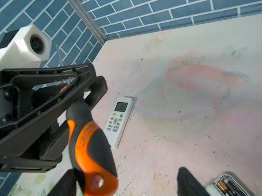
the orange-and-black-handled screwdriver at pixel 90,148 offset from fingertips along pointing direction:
0.6 centimetres
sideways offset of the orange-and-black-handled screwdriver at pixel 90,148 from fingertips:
Left 1.9 centimetres
